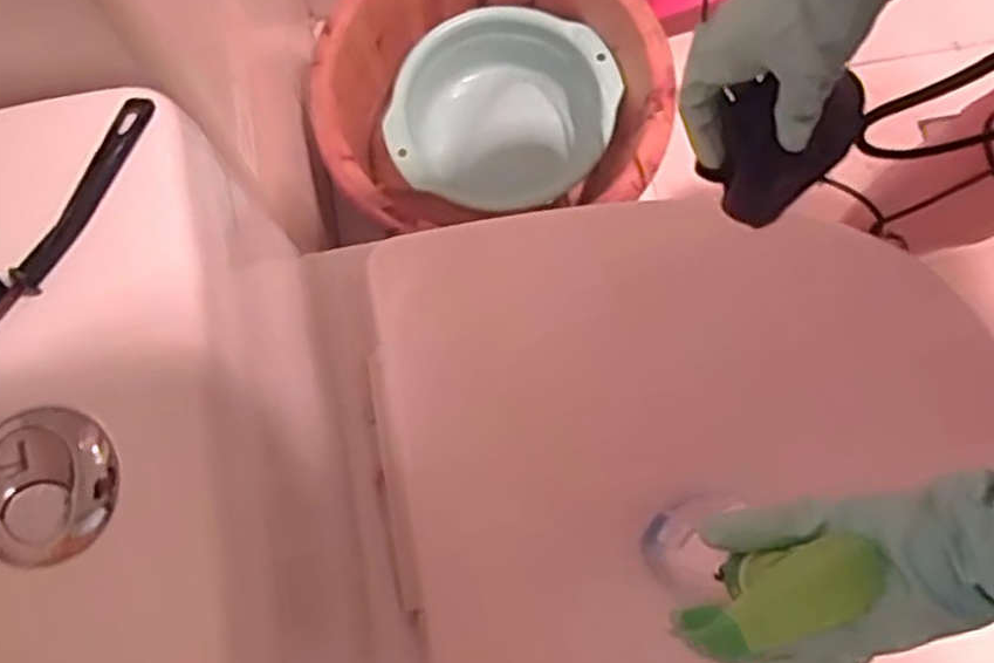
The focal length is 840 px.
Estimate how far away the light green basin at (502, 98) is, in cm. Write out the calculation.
Edges: (382, 117), (618, 116)
Physical span ≈ 30.8 cm
Span in pixels = √((618 − 382)² + (117 − 116)²) = 236 px
Distance from the camera = focal length × physical span / span in pixels = 840 × 30.8 / 236 = 109.6 cm
